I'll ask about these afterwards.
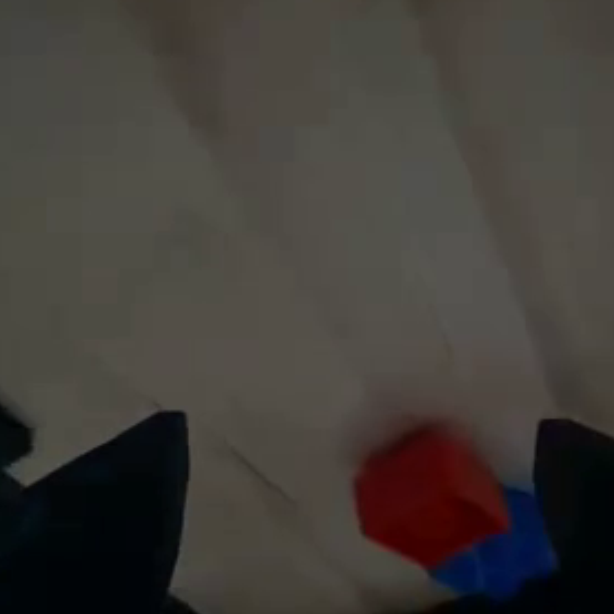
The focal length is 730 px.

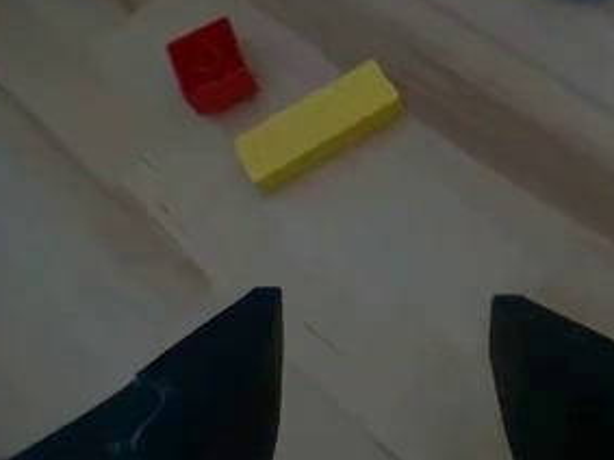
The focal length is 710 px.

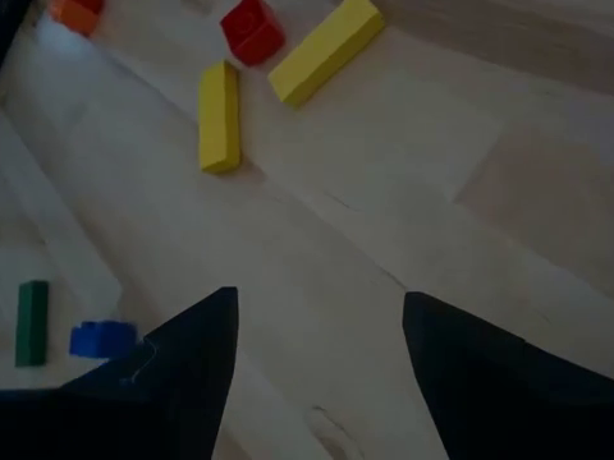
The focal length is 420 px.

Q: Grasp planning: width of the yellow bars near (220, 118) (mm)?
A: 29 mm.
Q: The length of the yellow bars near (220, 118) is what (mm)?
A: 78 mm.
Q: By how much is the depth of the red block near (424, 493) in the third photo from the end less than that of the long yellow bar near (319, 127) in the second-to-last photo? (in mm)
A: 100 mm.
